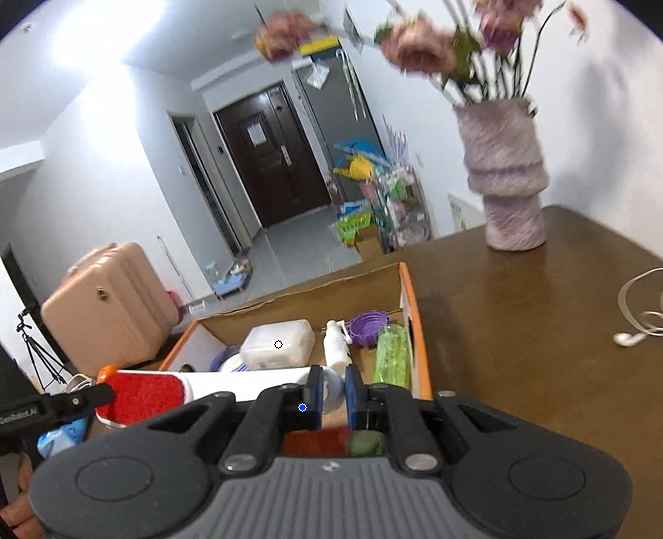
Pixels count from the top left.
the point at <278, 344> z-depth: 0.382 m.
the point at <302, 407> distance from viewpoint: 0.101 m.
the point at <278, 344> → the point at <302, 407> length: 0.287 m.
